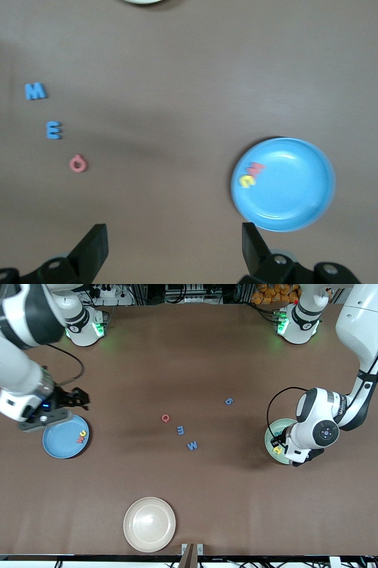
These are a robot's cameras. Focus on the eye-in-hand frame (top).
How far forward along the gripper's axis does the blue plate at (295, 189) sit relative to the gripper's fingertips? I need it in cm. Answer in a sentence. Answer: In the pointing direction, the distance still to close between the jaws and the blue plate at (295, 189) is 30.1 cm.
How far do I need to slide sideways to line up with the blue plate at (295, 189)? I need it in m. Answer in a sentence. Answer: Measured sideways from the fingers, the position of the blue plate at (295, 189) is 0.233 m right.
